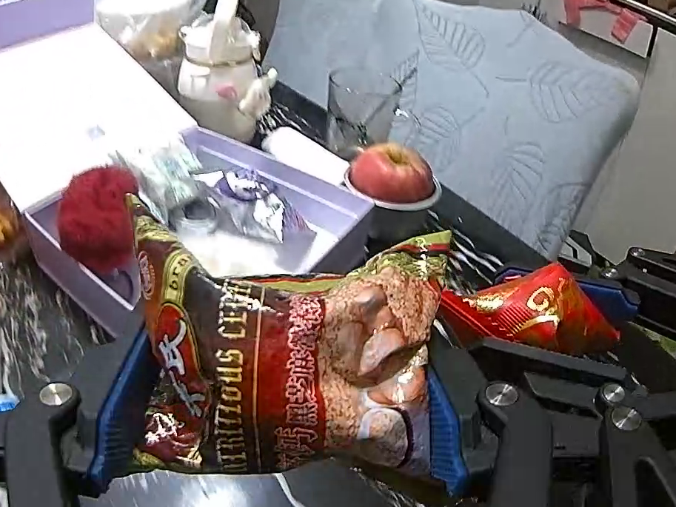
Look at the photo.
<question>What's the distance to the red apple from the camera position?</question>
<answer>Roughly 0.403 m</answer>
<question>Report the depth value at the small red packet near column 540, row 308.</question>
<answer>Roughly 0.122 m</answer>
<question>which is deeper the brown snack bag near column 277, row 371 or the lilac box near column 30, row 71</question>
<answer>The lilac box</answer>
<question>Jaw opening for the red apple?</question>
<answer>Roughly 0.079 m</answer>
